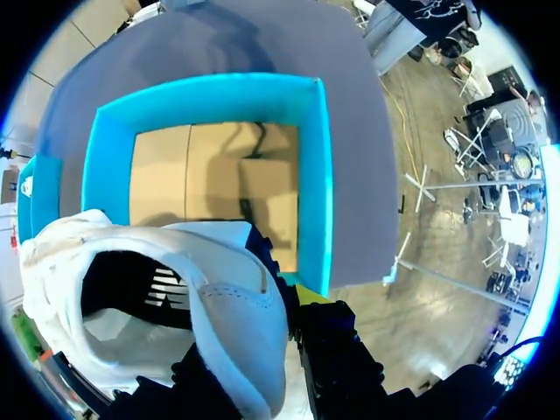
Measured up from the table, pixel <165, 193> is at 0.000 m.
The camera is 0.332 m above the table.
